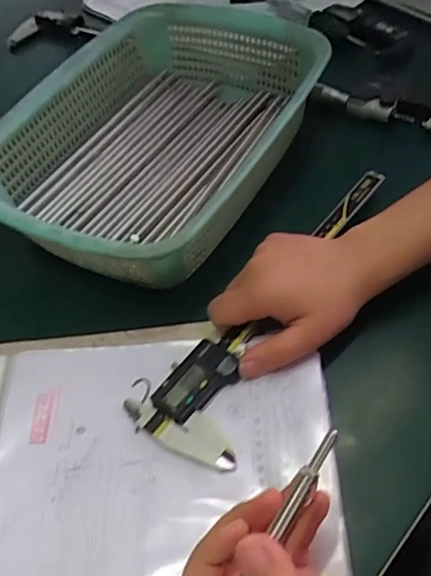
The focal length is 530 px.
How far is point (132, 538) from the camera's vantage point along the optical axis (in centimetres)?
29.7

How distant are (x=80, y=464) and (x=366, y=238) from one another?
24.1 cm

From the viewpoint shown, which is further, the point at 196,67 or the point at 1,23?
the point at 1,23

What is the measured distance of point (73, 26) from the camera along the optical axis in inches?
26.73

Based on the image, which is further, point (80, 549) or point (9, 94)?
point (9, 94)

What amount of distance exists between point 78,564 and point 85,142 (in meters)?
0.380

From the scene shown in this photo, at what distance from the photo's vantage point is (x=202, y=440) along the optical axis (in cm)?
32.2

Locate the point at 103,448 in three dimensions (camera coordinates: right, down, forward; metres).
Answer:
(-0.072, 0.103, 0.332)

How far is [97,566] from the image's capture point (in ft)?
0.951

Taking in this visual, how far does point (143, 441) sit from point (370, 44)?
1.573ft

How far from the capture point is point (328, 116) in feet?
1.725

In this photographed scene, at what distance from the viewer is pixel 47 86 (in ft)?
1.631

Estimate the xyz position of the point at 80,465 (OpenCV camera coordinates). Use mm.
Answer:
(-85, 112, 328)

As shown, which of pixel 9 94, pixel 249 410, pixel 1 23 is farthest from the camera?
pixel 9 94

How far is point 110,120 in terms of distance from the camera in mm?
546

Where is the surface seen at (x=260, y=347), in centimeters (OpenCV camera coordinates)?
(3.0, 4.0, 34.6)

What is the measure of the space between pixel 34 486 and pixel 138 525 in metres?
0.072

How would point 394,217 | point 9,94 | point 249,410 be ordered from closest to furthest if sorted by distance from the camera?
point 249,410 < point 394,217 < point 9,94

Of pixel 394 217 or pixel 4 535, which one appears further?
pixel 394 217

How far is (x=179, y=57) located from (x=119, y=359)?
35.3 cm

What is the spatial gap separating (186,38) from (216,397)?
1.264ft

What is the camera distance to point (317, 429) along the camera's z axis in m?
0.325

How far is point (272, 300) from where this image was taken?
0.350m
